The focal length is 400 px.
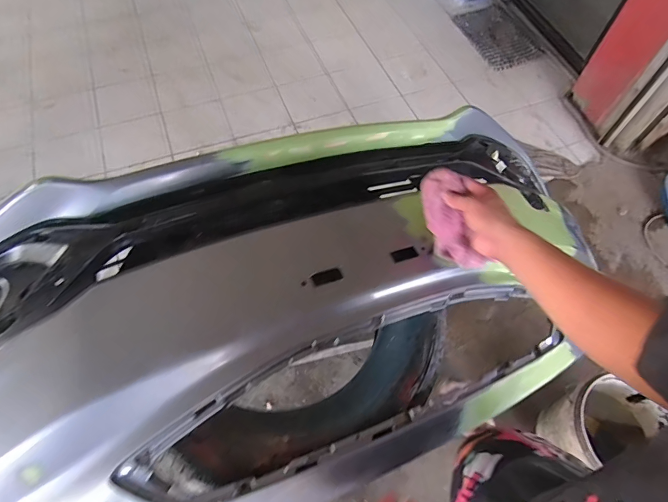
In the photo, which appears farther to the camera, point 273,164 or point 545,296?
point 273,164

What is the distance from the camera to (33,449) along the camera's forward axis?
493mm

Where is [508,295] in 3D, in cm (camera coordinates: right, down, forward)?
(30.8, 7.8, 70.1)

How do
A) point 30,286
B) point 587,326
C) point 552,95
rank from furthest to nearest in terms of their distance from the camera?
1. point 552,95
2. point 30,286
3. point 587,326

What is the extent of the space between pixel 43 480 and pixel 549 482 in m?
0.647

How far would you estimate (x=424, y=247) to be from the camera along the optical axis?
0.655m

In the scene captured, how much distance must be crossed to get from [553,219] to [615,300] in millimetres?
422

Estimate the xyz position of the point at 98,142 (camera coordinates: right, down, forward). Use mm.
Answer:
(-1130, -519, 1901)

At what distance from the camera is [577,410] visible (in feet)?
3.620

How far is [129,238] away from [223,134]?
1.516 metres

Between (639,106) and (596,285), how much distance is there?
6.689 feet

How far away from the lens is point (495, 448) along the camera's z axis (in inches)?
27.48

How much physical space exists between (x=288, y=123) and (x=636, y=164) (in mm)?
1824

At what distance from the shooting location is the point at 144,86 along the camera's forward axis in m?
2.292

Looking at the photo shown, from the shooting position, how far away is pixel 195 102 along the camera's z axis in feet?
7.175

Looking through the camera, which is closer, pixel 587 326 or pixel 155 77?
pixel 587 326

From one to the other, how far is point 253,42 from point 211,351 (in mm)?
2385

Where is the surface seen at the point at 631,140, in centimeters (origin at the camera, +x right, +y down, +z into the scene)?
(155.8, -57.8, 207.7)

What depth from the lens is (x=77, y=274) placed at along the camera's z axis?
0.594 m

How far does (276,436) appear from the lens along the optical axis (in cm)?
55.0

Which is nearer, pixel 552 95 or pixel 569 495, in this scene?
pixel 569 495

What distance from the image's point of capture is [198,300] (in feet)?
1.882

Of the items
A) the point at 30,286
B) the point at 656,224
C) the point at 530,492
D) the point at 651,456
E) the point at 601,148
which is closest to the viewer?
the point at 651,456
